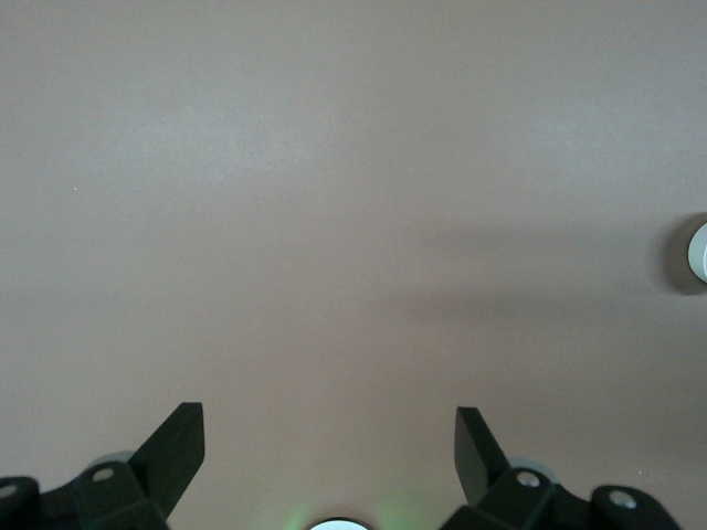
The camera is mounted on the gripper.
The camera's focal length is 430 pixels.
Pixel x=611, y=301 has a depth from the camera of 62.3 cm.
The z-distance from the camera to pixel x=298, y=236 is 60.8 cm.
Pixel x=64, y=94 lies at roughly 57.5 cm from the camera.
